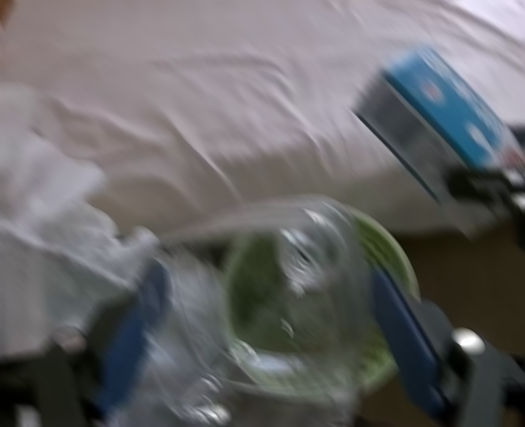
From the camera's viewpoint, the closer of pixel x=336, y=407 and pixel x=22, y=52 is pixel x=336, y=407.
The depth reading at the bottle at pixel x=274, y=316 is 13.3 centimetres.
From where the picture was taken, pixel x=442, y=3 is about 71.4 centimetres away.
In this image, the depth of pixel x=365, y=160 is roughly 54.4 centimetres.
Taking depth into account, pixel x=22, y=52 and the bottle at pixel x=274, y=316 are 78.3 centimetres apart.
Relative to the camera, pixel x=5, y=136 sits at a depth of 17.9 centimetres.
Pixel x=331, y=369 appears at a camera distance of 12.1 centimetres.
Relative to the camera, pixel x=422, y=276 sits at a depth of 95.5 centimetres.
